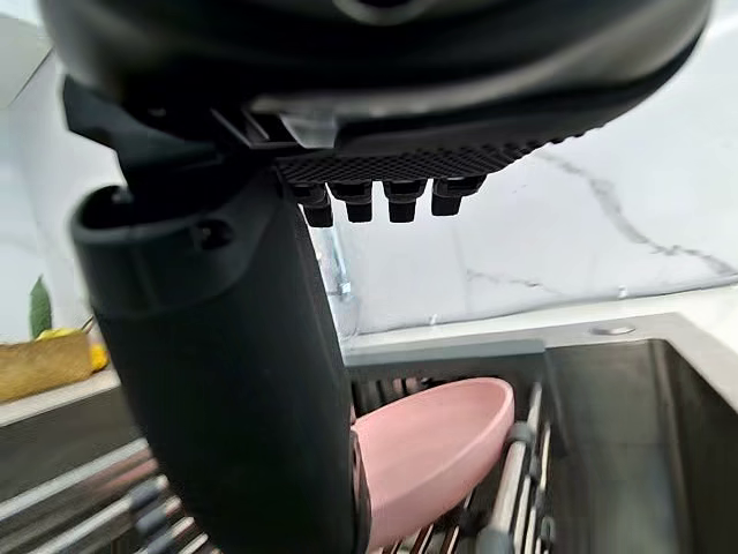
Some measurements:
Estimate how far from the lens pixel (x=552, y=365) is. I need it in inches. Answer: Around 9.6 inches
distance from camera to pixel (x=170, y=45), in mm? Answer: Around 40 millimeters
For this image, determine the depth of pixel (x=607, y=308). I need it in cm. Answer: Around 34.5 centimeters
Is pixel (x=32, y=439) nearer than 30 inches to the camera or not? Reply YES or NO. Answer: YES
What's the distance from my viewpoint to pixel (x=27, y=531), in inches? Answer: Around 7.1 inches
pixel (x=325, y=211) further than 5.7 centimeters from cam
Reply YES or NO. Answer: YES
